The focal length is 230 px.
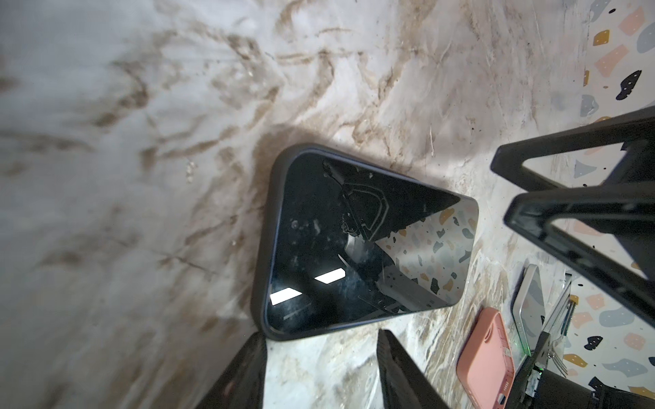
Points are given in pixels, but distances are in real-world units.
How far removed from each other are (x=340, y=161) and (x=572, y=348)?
31.82 inches

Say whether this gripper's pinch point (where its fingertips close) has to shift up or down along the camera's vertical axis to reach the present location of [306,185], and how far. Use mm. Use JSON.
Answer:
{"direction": "up", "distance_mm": 61}

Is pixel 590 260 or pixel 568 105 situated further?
pixel 568 105

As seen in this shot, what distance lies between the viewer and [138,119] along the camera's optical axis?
0.224 ft

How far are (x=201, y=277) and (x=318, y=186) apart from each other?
53 millimetres

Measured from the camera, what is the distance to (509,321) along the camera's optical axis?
0.29 m

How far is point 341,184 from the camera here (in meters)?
0.10

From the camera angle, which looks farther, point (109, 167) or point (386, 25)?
point (386, 25)

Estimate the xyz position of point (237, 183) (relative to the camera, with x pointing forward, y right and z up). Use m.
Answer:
(0.086, -0.032, 0.011)

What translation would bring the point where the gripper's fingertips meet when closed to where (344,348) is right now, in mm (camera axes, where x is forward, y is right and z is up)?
(32, 13, -18)

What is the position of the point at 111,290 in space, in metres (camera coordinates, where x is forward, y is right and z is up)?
(0.068, -0.063, -0.021)

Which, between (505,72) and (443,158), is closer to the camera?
(443,158)

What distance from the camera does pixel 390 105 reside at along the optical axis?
0.13m

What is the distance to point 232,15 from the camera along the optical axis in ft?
0.26

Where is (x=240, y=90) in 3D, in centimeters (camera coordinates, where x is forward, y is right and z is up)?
(8.4, -3.0, 4.2)

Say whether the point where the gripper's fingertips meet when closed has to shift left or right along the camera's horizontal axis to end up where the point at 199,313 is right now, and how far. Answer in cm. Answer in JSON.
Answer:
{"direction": "left", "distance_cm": 4.4}

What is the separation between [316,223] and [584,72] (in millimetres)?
594

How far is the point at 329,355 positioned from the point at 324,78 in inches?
4.99

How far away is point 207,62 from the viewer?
0.08m

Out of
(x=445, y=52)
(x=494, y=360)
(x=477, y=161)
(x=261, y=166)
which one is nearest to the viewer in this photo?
(x=261, y=166)

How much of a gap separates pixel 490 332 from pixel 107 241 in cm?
31.6

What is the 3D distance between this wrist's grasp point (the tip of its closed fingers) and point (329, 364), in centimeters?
3.5

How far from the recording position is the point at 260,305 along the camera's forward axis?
0.09 meters

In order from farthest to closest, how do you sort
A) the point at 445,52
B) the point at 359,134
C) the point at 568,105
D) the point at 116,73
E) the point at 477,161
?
the point at 568,105 → the point at 477,161 → the point at 445,52 → the point at 359,134 → the point at 116,73

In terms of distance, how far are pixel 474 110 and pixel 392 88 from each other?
0.333ft

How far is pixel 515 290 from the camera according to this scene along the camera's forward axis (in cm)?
29.4

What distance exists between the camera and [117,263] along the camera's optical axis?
69mm
